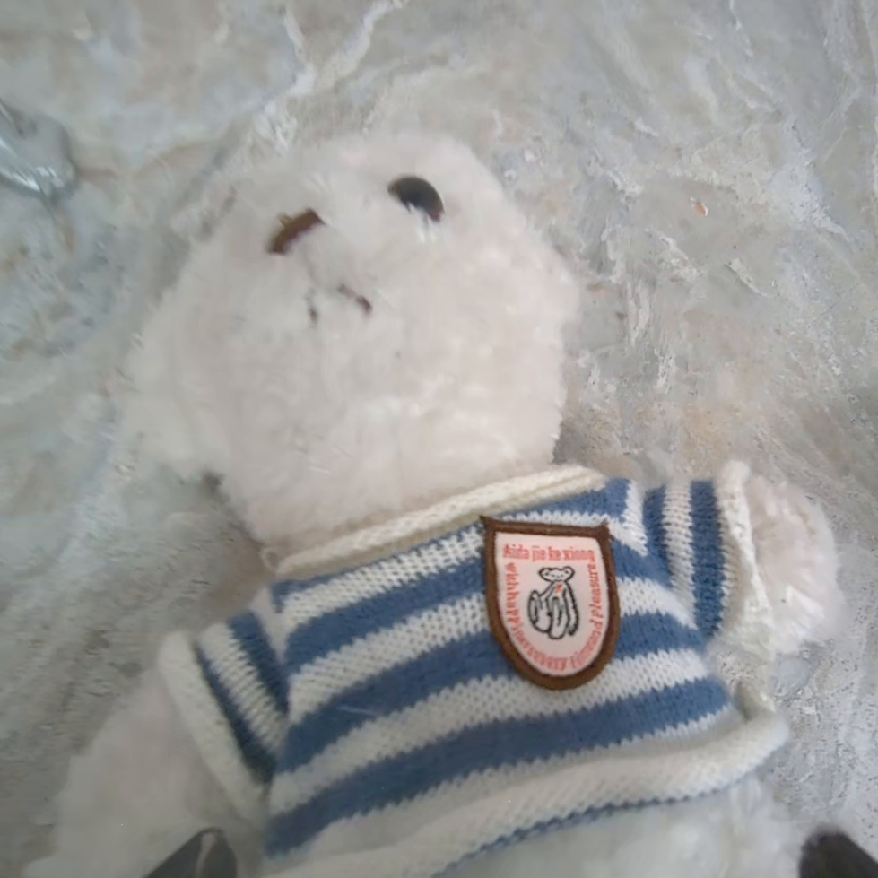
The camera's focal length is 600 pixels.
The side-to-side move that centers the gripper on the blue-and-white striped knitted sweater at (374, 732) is 30 millimetres left.
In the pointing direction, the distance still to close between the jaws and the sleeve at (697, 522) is 80 millimetres.
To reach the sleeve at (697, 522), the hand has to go right.
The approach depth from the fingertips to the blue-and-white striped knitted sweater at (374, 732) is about 37 millimetres.
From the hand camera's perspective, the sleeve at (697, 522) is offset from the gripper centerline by 14 millimetres up.
